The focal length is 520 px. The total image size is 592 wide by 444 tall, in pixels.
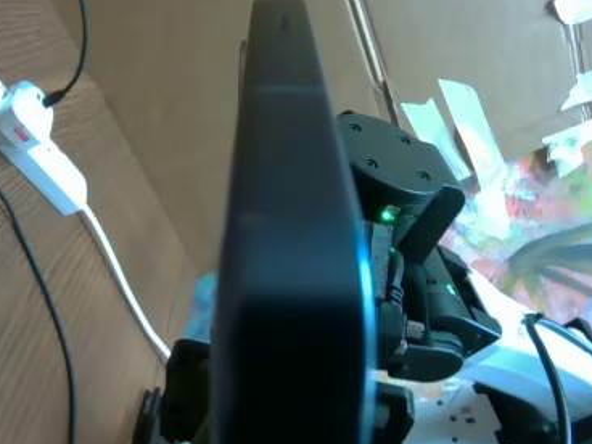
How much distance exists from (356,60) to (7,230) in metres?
0.612

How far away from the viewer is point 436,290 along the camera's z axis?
0.946 feet

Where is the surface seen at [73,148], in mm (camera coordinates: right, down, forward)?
(-299, -98, 680)

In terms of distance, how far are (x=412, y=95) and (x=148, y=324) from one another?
1.870 feet

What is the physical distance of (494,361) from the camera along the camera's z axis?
0.332m

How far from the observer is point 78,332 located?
1.721ft

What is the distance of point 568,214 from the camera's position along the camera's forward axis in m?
1.021

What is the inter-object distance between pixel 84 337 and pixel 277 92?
523 millimetres

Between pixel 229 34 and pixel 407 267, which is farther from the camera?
pixel 229 34

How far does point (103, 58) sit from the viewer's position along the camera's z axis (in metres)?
0.843

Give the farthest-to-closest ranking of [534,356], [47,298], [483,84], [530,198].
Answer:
[530,198] → [483,84] → [47,298] → [534,356]

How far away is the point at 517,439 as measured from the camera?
1.457 feet

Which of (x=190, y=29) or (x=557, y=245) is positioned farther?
(x=557, y=245)

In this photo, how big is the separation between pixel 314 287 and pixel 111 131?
0.869m

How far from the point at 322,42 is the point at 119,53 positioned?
0.329 m

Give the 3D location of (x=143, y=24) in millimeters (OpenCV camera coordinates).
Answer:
(-243, -313, 828)

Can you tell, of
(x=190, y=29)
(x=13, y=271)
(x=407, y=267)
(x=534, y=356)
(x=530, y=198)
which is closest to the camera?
(x=407, y=267)

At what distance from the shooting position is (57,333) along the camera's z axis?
0.490m

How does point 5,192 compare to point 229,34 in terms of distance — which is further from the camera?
point 229,34

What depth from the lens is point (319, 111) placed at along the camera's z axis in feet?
0.256

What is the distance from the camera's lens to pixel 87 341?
0.537m

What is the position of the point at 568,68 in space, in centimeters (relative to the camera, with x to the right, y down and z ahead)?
(44.5, -25.1, 91.3)

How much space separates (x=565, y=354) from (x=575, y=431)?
0.280 feet
